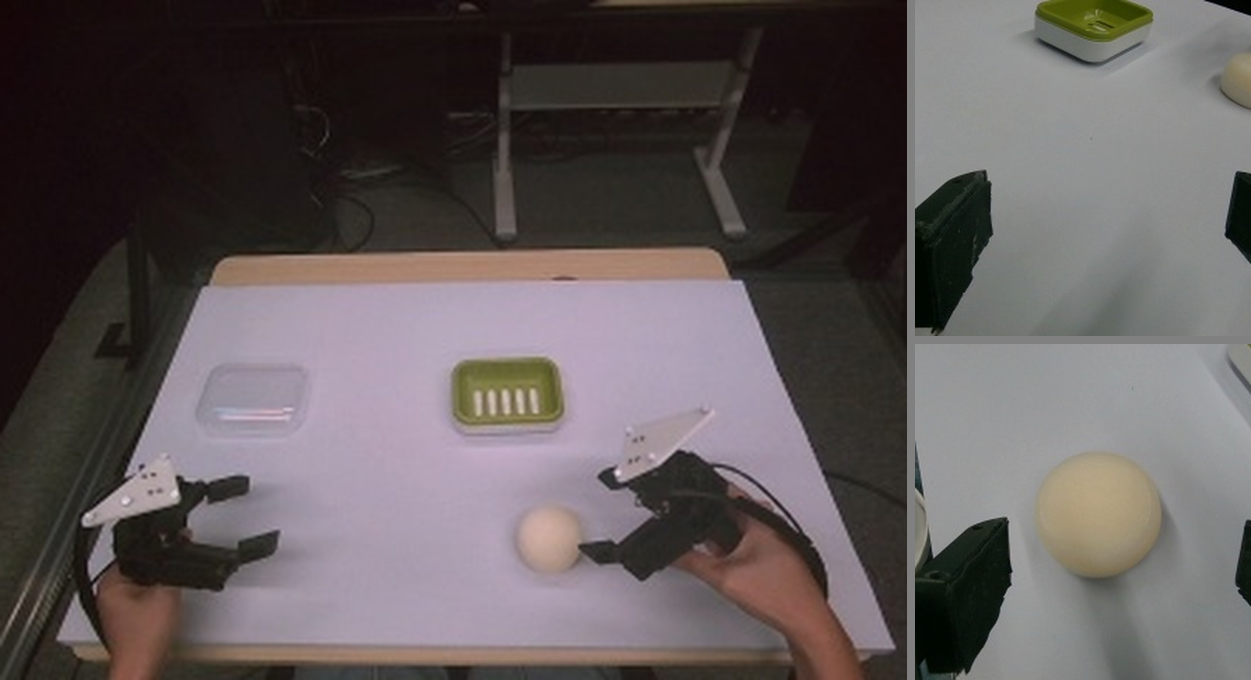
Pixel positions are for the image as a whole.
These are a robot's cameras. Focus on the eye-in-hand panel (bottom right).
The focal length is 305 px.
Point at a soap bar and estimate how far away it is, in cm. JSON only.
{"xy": [1099, 512], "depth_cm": 14.6}
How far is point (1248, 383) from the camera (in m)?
0.22
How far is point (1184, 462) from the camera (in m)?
0.20
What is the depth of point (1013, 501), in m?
0.19
